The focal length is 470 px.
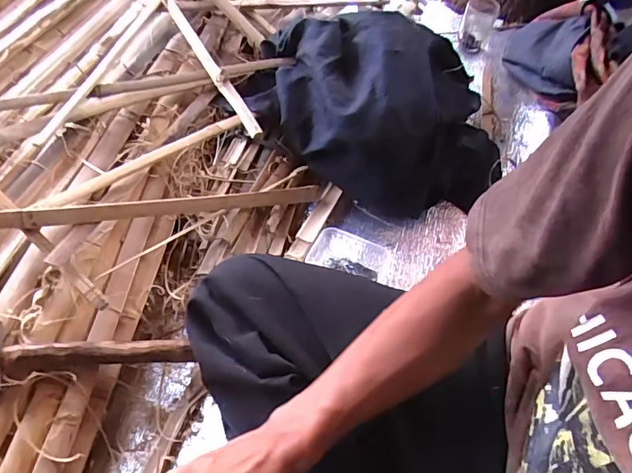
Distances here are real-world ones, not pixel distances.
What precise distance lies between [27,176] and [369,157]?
0.461 metres

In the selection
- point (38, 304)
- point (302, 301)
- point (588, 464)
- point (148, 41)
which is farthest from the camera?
point (148, 41)

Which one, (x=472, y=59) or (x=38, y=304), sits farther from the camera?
(x=472, y=59)

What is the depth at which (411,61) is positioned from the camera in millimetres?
703

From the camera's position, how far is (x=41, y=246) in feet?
1.867

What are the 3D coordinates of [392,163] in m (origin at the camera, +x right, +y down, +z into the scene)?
(0.114, -0.109, 0.692)

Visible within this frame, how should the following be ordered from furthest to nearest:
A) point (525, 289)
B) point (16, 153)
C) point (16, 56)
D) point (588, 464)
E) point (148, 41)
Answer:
point (148, 41)
point (16, 56)
point (16, 153)
point (525, 289)
point (588, 464)

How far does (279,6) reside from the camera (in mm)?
868

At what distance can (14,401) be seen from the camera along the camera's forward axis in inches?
19.87

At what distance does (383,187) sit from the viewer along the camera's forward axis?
72.3cm

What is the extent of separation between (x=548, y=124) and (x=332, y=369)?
73.0 centimetres

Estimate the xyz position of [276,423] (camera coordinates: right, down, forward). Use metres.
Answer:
(-0.035, 0.166, 0.414)

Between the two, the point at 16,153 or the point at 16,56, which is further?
the point at 16,56

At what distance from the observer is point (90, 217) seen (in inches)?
22.87

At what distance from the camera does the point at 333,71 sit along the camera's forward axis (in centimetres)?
69.9

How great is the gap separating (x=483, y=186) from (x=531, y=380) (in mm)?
380

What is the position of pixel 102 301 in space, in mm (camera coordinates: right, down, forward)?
(-255, 78, 557)

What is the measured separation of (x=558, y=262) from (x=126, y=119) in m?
0.625

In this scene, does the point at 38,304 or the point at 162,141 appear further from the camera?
the point at 162,141

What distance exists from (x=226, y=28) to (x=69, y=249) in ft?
1.682

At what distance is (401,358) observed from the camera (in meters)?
0.394

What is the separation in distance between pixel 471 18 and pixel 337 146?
558mm

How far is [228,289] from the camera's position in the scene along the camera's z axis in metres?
0.485
